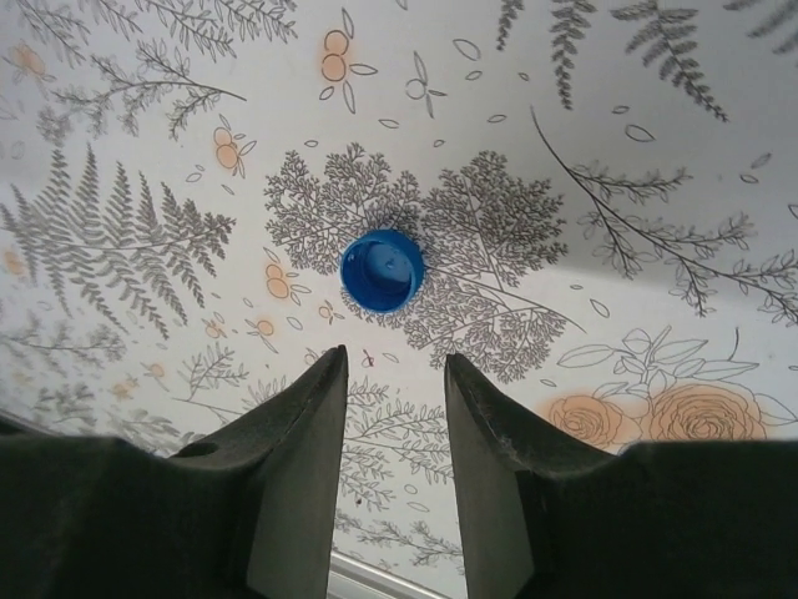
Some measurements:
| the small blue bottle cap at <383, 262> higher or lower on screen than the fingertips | higher |
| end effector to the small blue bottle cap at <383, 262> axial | 5.5cm |
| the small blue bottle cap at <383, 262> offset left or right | 0.6cm to the left |
